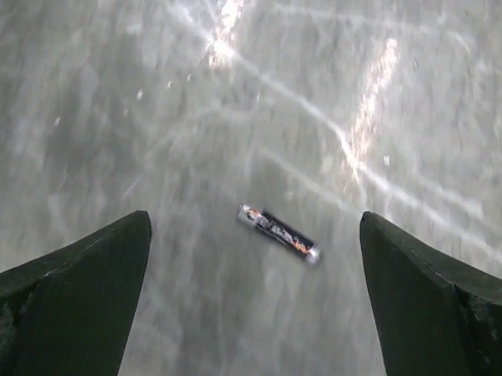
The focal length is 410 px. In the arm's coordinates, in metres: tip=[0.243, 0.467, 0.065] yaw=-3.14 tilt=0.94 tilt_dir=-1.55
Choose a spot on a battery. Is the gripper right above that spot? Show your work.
Battery: at (254, 217)
Going straight down, the gripper lands at: (260, 218)
Offset right in the picture: about -0.003 m
Offset up in the picture: about 0.001 m
Picture right, in the arm's axes = (cos(yaw), sin(yaw)) = (cos(-3.14), sin(-3.14)) = (-1.000, -0.002)
Picture up, in the arm's axes = (-sin(yaw), cos(yaw)) = (0.002, -1.000)
Move = offset right * picture right + offset up * picture up = -0.003 * (-1.000, -0.002) + 0.001 * (0.002, -1.000) = (0.003, -0.001) m
Target = tip + move = (0.243, 0.467) + (0.003, -0.001) = (0.246, 0.466) m
Length of the move = sqrt(0.003^2 + (-0.001)^2) = 0.003 m
Lined up (within 0.02 m)? 0.003 < 0.02, so yes
